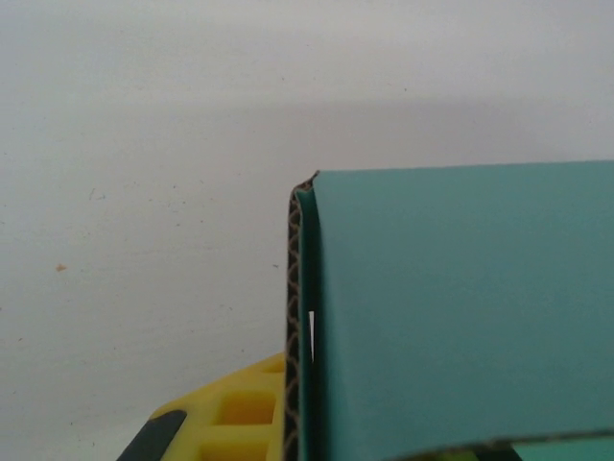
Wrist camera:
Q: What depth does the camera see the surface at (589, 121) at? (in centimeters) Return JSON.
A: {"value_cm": 28.0}
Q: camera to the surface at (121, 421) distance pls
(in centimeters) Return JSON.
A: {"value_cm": 14.2}
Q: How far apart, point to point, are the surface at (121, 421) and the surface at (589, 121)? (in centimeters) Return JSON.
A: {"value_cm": 35.1}
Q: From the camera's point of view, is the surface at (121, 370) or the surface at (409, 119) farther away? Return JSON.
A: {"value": "surface at (409, 119)"}
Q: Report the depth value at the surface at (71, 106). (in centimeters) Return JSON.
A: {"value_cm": 18.3}
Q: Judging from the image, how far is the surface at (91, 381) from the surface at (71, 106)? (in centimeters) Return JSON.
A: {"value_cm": 13.0}
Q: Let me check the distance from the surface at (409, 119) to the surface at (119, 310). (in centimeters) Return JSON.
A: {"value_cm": 19.3}
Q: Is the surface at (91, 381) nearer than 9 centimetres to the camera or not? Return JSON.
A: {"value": false}
